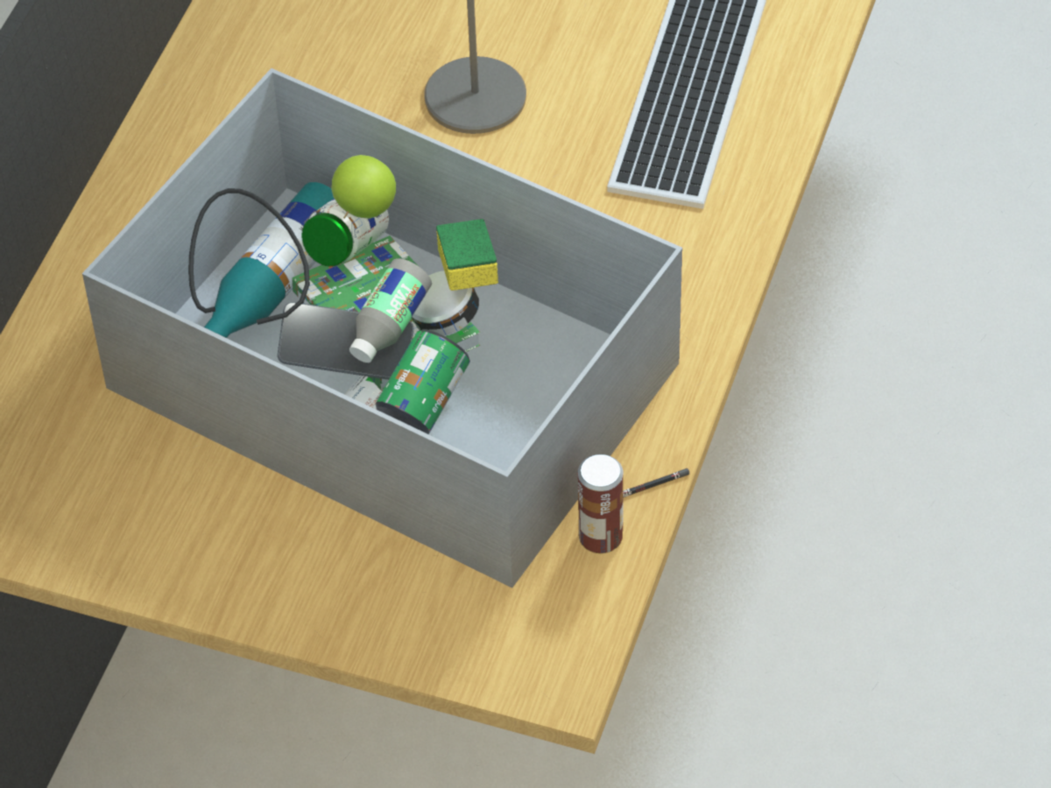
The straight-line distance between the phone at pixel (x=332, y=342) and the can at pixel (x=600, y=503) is 39 centimetres.
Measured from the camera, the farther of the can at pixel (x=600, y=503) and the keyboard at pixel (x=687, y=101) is the keyboard.
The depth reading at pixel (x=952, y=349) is 486 centimetres.
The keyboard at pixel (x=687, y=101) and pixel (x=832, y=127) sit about 120 centimetres from each other.
